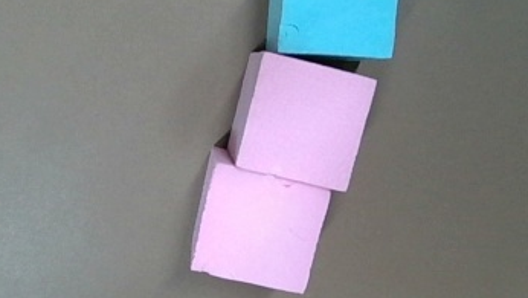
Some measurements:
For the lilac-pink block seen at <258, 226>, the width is 0.064 m.
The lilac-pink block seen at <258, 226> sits 0.311 m from the camera.
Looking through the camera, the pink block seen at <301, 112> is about 0.299 m away.
